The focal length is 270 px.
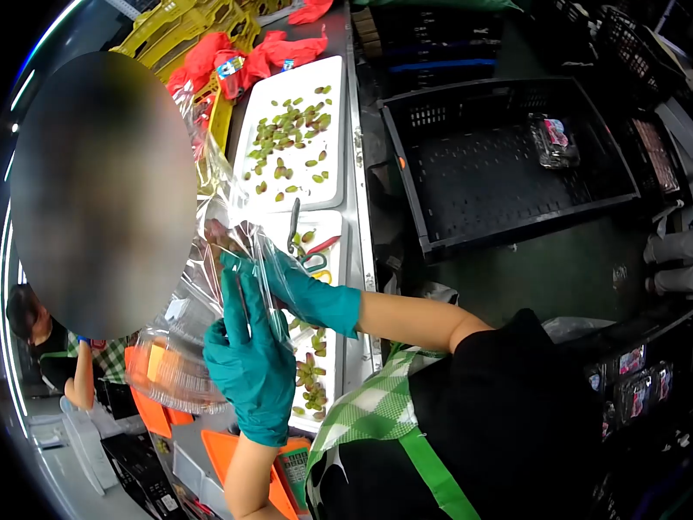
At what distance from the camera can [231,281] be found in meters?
0.225

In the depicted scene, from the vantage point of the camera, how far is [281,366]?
0.215m

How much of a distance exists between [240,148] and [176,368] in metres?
0.571

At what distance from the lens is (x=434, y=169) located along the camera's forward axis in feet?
2.423

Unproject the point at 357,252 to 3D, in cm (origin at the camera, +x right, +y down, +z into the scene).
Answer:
(2.3, -1.6, 55.0)

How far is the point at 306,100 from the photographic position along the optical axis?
650 millimetres

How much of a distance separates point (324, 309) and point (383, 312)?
6.7 cm

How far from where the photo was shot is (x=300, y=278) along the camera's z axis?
27.2 cm

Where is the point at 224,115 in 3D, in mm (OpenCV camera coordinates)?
(-415, -468, 714)

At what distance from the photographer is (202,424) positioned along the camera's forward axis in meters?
0.690

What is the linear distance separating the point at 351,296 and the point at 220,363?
14.7 centimetres

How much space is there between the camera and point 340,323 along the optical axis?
0.276 metres

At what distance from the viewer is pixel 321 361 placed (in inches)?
20.48

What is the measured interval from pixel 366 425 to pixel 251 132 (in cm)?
75.7

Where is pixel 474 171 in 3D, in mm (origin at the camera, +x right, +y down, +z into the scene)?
(375, -269, 699)

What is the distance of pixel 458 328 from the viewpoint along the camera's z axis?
29.5 cm

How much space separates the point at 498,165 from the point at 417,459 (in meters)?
0.805

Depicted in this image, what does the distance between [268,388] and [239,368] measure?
0.101 feet
